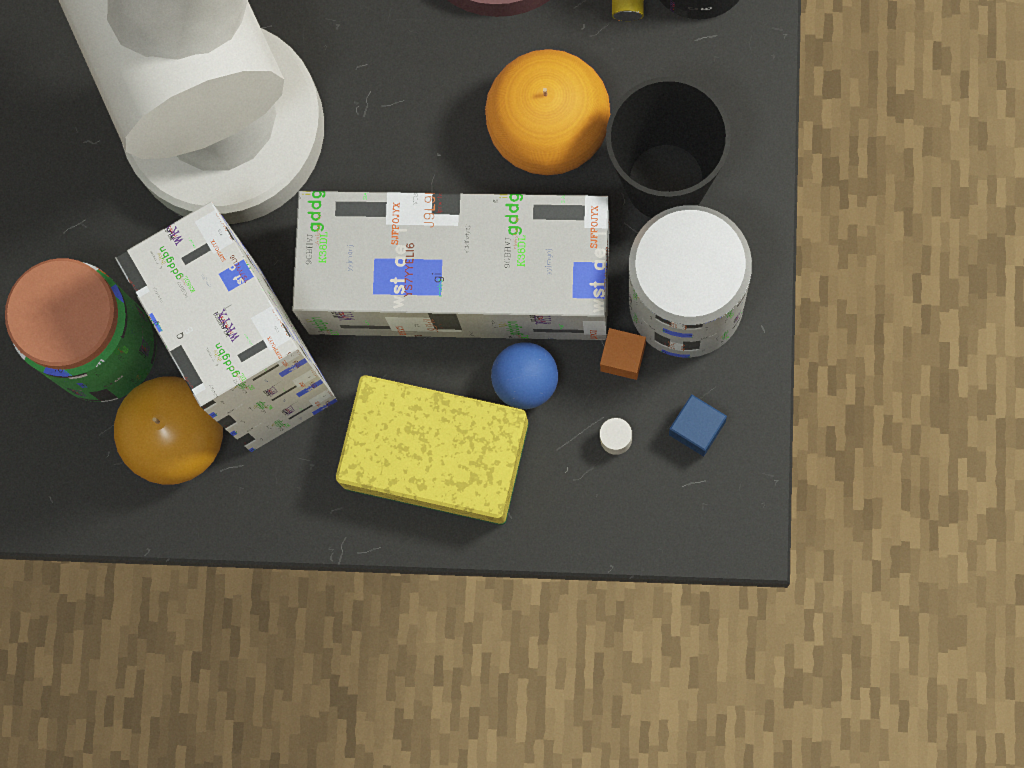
Which sits in front relative to the camera, the box located at <225, 328> or the surface at <874, 34>? Answer in a sentence.
Answer: Pretty sure it's the box located at <225, 328>.
Which sits in front relative to the camera, the block located at <623, 354> or the surface at <893, 396>? Answer in a sentence.
Answer: Pretty sure it's the block located at <623, 354>.
How far does the camera sit from the can located at <688, 280> in m? Tell me briefly.
Answer: Roughly 1.32 metres from the viewpoint.
How long would a straight line from the block located at <623, 354> to the surface at <874, 34> be in m? Tell me briefly.
Answer: About 1.03 metres, straight-line.
Now find how far the cube located at <697, 425> is from the box located at <225, 328>. Use m. Tell me briefly.
Answer: Roughly 0.31 metres in a straight line.
